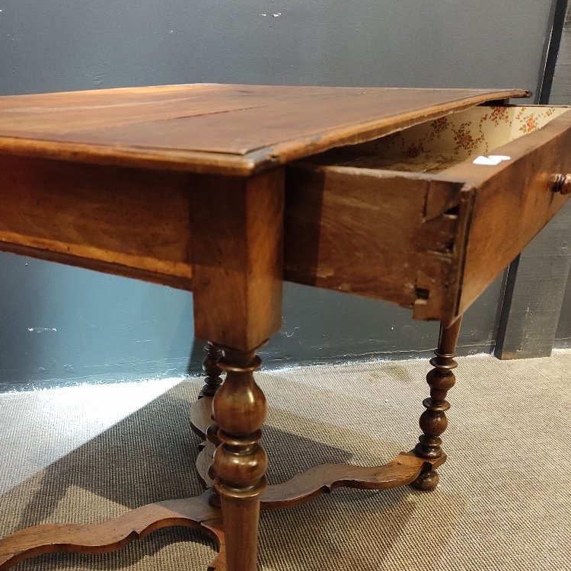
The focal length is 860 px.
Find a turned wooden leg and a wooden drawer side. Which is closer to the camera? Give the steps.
Turned wooden leg: pixel (241, 567), depth ~ 102.5 cm
Wooden drawer side: pixel (373, 235), depth ~ 83.0 cm
Depths: 83.0 < 102.5
Closer: wooden drawer side
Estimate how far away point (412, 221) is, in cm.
80.5
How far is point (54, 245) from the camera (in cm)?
95.2
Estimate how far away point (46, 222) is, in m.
0.94
